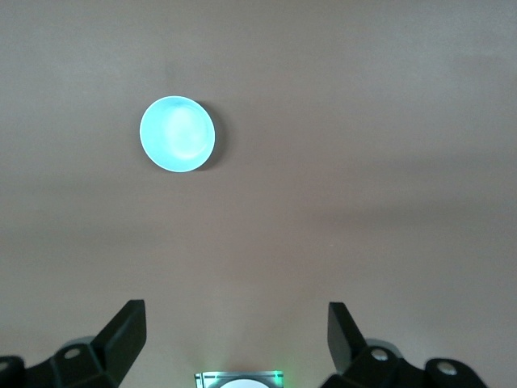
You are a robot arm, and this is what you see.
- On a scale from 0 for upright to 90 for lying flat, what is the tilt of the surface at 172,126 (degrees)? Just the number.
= 86
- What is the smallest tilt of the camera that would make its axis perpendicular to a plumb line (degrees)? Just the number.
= 73
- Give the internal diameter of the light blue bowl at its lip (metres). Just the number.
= 0.112
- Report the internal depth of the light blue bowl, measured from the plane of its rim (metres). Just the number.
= 0.026
